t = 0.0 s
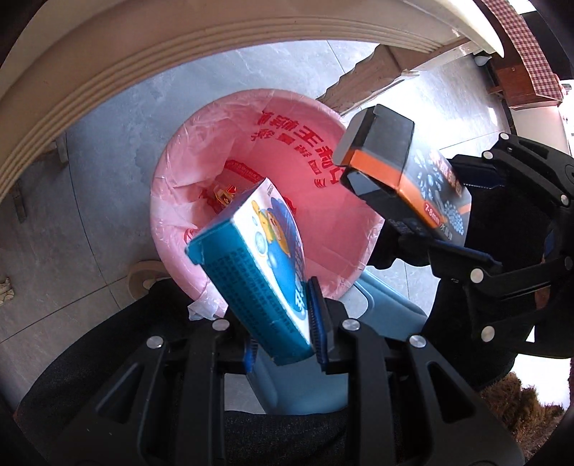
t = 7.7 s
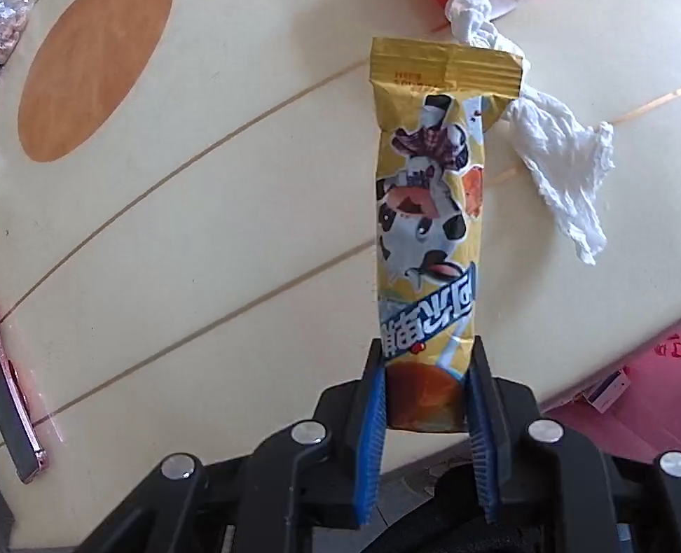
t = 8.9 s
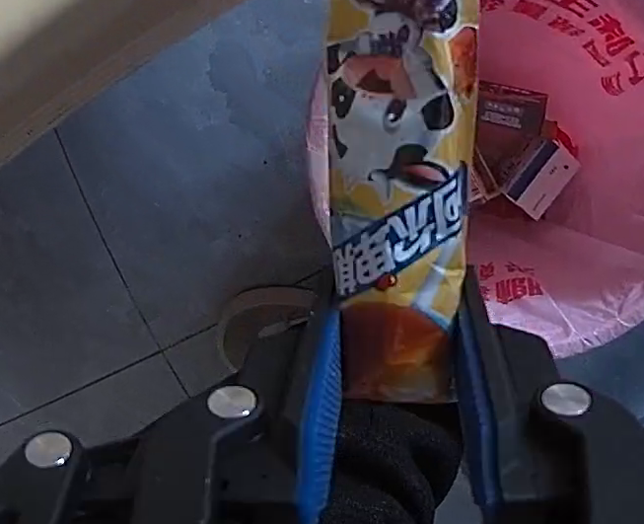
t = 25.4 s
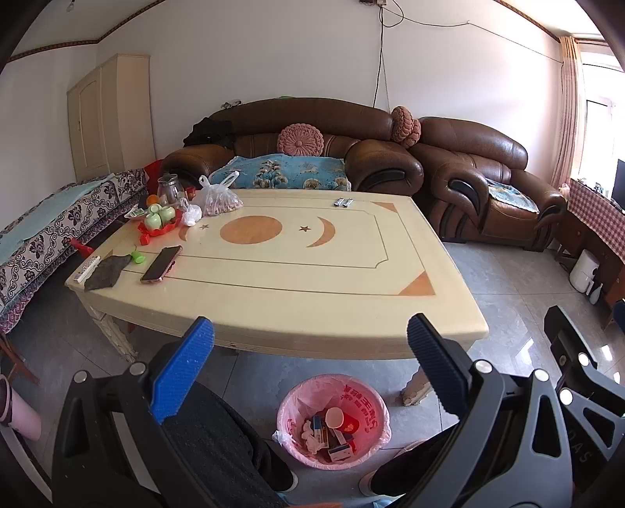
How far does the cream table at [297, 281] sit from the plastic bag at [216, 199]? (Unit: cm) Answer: It comes to 51.9 cm.
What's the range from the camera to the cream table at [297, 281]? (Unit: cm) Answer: The cream table at [297, 281] sits about 56.4 cm away.
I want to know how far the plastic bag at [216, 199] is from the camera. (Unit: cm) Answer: Estimated at 85.9 cm.
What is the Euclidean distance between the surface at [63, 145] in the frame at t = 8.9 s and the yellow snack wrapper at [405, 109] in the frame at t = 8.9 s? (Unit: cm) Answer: Somewhere around 62.4 cm.
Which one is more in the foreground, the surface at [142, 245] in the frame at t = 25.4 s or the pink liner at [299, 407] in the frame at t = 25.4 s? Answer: Looks like the pink liner at [299, 407] in the frame at t = 25.4 s.
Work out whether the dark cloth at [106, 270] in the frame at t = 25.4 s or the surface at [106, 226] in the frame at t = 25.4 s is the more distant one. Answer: The surface at [106, 226] in the frame at t = 25.4 s.
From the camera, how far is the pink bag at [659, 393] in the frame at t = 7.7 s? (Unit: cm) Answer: Somewhere near 43.1 cm.
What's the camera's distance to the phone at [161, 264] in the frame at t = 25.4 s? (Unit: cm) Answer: It's roughly 57.6 cm from the lens.
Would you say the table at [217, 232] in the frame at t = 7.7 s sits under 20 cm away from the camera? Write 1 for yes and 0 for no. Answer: 0
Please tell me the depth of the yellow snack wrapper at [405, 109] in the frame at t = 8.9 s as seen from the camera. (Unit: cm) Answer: Around 9.7 cm.
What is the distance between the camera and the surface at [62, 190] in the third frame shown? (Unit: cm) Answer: I'd say 64.0 cm.
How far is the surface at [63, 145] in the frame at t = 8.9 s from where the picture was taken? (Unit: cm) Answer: Somewhere near 63.2 cm.
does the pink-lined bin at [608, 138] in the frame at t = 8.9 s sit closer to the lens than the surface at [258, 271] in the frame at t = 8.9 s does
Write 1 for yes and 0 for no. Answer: 1
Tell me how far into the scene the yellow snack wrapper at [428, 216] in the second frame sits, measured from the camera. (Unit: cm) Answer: Approximately 9.8 cm.
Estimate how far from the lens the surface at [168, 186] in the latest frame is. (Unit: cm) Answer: 84.6 cm.
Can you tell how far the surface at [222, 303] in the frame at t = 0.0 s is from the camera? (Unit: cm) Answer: 21.1 cm from the camera.
